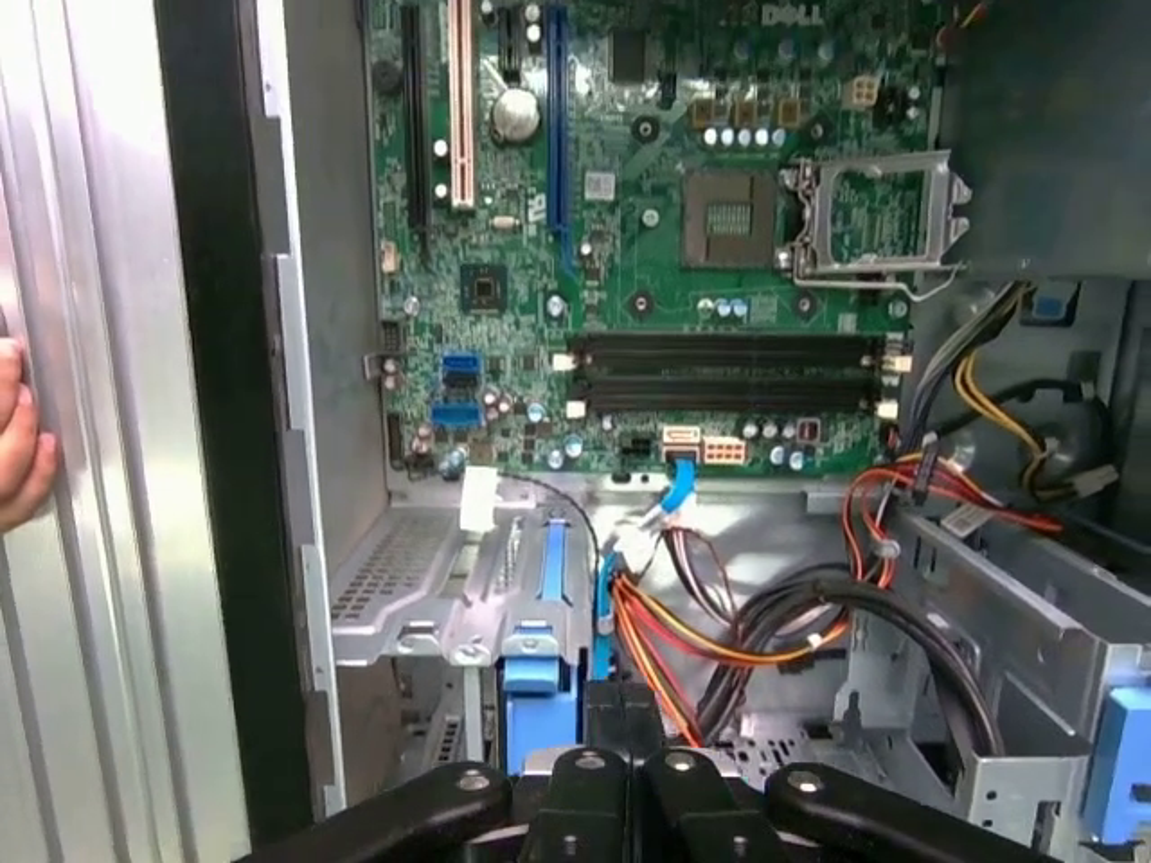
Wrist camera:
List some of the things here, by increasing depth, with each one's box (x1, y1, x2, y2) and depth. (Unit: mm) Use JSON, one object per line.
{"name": "blue plastic latch", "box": [1084, 687, 1151, 845], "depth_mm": 208}
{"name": "blue plastic latch", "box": [504, 521, 579, 775], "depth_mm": 216}
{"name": "metal drive bracket", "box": [955, 755, 1090, 859], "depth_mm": 217}
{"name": "metal drive bracket", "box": [331, 507, 592, 667], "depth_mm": 260}
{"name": "blue cable connector", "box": [660, 458, 696, 514], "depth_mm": 304}
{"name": "metal drive bracket", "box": [781, 151, 971, 280], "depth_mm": 309}
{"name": "green motherboard", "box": [367, 0, 941, 478], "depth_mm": 318}
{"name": "black cable bundle", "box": [698, 565, 1004, 755], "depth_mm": 324}
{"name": "blue plastic latch", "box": [1031, 295, 1066, 322], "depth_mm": 335}
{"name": "black cable bundle", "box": [932, 378, 1084, 439], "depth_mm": 344}

